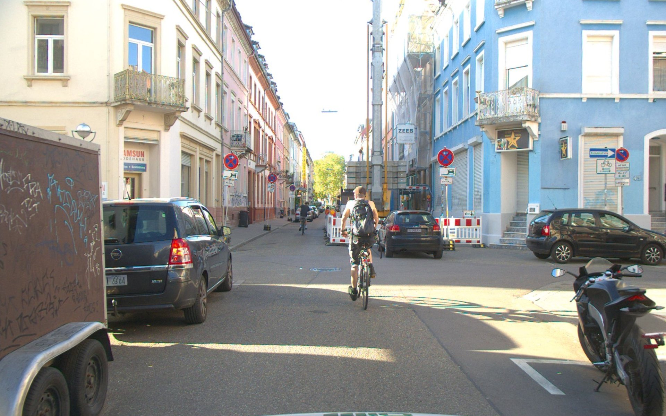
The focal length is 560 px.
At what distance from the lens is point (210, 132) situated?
27307mm

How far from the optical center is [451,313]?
8.14 meters

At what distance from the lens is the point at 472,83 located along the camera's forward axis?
936 inches

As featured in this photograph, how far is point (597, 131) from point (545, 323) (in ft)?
44.7

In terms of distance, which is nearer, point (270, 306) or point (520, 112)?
point (270, 306)

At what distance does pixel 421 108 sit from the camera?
36.7 m

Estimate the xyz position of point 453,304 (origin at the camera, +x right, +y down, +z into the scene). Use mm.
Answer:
(1859, 1529, 9026)

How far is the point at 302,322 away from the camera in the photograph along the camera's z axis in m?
7.29

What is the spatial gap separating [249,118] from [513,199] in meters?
24.6

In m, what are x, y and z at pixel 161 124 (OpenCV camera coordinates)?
(-6.46, -2.78, 20.42)

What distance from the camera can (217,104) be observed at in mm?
29974

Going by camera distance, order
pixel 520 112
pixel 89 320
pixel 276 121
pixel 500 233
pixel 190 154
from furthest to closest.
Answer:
pixel 276 121 > pixel 190 154 > pixel 500 233 > pixel 520 112 > pixel 89 320

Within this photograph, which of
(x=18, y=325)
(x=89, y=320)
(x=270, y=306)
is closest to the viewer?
(x=18, y=325)

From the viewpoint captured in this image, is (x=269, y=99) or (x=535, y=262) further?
(x=269, y=99)

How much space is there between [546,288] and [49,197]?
917 cm

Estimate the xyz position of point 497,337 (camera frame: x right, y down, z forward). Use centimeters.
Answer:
(191, 152, 673)

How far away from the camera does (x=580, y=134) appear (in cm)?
1950

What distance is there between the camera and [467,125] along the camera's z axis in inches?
964

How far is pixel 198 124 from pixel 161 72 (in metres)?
4.91

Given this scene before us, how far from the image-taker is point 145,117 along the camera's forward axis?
65.6ft

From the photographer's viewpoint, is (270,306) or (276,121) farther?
(276,121)

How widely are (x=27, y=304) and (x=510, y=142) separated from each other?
18703 mm

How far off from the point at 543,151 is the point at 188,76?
14279 millimetres
